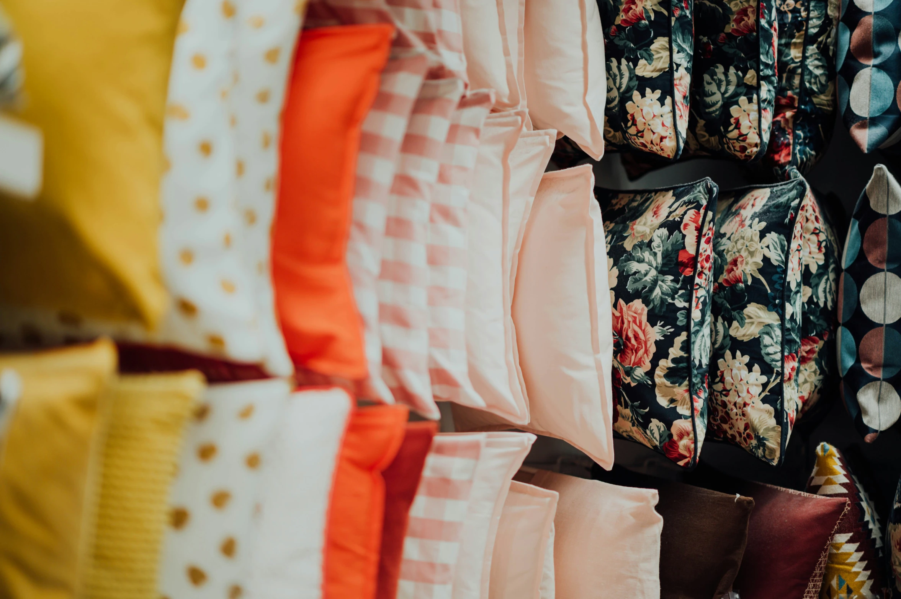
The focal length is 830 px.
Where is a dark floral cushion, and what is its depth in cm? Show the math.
Position in the image: (769, 312)
Edges: (758, 455), (793, 169)
Size in the image = √((793 − 758)² + (455 − 169)²) = 288 px
Actual size ≈ 53.2 cm
Depth = focal length × actual size ÷ size in the image = 830 × 53.2 ÷ 288 = 153.3 cm
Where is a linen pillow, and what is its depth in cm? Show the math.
Position in the image: (323, 194)
Edges: (310, 370), (334, 27)
Size in the image = √((334 − 310)² + (370 − 27)²) = 344 px
Actual size ≈ 40.3 cm
Depth = focal length × actual size ÷ size in the image = 830 × 40.3 ÷ 344 = 97.2 cm
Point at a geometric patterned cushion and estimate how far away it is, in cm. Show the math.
Position in the image: (850, 533)
Edges: (831, 446), (862, 595)
Size in the image = √((862 − 831)² + (595 − 446)²) = 152 px
Actual size ≈ 31.0 cm
Depth = focal length × actual size ÷ size in the image = 830 × 31.0 ÷ 152 = 169.3 cm
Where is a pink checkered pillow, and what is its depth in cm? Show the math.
Position in the image: (414, 248)
Edges: (400, 399), (427, 81)
Size in the image = √((427 − 400)² + (399 − 81)²) = 319 px
Actual size ≈ 44.5 cm
Depth = focal length × actual size ÷ size in the image = 830 × 44.5 ÷ 319 = 115.8 cm
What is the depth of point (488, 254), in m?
1.289
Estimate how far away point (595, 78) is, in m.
1.420
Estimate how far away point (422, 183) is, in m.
1.169
